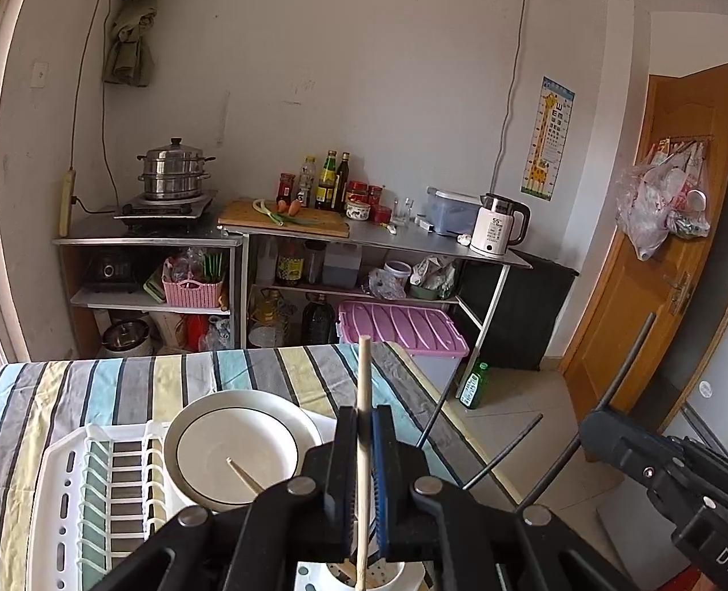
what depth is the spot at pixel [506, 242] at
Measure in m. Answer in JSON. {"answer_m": 1.30}
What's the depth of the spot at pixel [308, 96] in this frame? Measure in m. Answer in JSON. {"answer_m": 1.34}
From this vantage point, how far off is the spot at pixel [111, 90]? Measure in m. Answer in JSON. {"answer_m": 1.05}
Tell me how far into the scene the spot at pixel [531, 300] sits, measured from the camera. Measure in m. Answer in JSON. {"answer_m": 1.77}
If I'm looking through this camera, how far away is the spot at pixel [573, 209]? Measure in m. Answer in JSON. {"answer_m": 1.79}
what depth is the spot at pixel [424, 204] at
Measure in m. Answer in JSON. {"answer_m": 1.63}
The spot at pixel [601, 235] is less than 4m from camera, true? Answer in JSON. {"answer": true}
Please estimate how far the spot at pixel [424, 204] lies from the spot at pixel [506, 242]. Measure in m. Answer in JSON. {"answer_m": 0.48}
